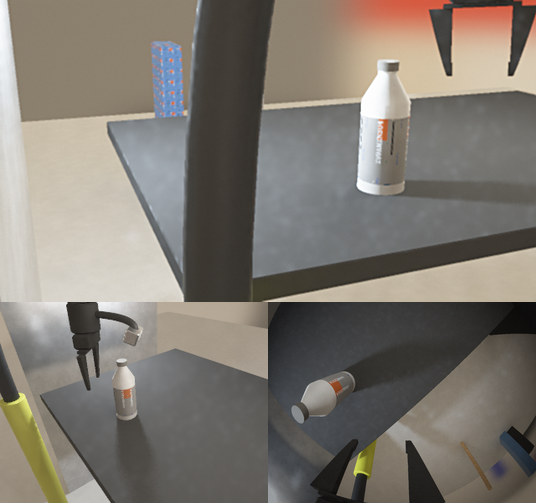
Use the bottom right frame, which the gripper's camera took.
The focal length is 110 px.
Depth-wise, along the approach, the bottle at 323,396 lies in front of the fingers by 3 centimetres.
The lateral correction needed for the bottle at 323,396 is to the left.
